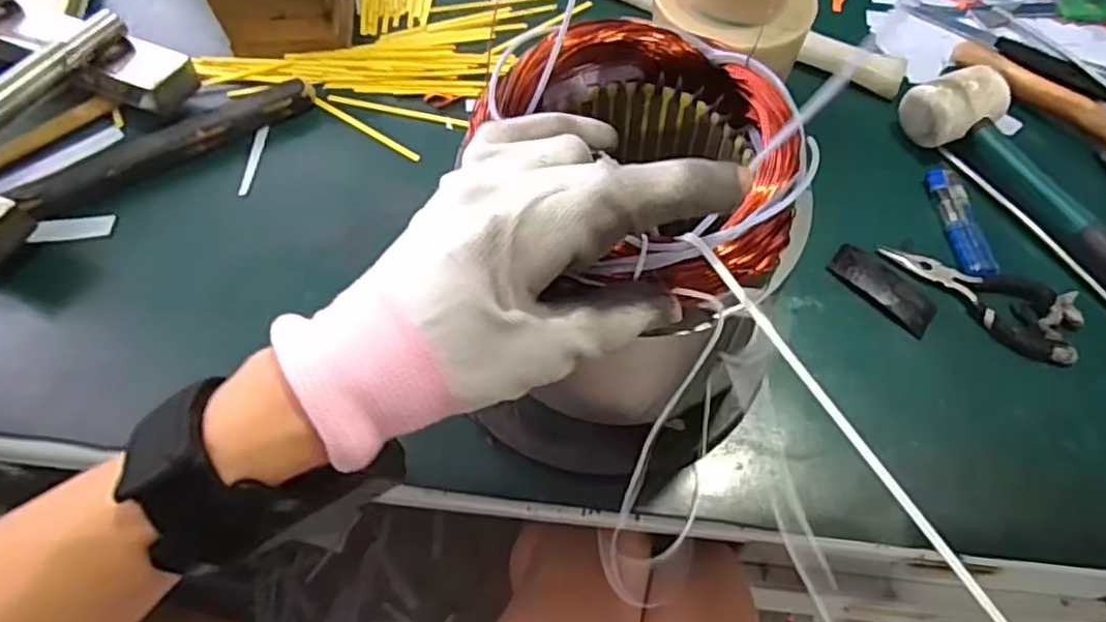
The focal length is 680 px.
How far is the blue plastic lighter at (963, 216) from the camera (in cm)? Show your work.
Edges: (935, 166), (983, 277)
Actual size across the line of sight ~ 8.4 cm
Size in pixels = sqrt((983 - 935)**2 + (277 - 166)**2) = 121 px
Depth = focal length * actual size / size in pixels = 680 * 8.4 / 121 = 47.2 cm
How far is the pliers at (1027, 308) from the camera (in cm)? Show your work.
Edges: (880, 256), (1077, 306)
Actual size across the line of sight ~ 13.2 cm
Size in pixels = sqrt((1077 - 880)**2 + (306 - 256)**2) = 203 px
Depth = focal length * actual size / size in pixels = 680 * 13.2 / 203 = 44.2 cm
